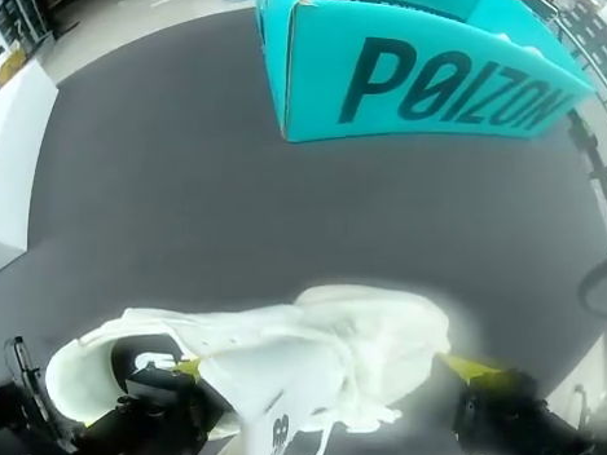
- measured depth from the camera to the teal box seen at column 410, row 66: 0.180 meters
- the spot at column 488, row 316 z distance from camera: 0.230 meters
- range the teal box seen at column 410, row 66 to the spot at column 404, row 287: 0.195 meters
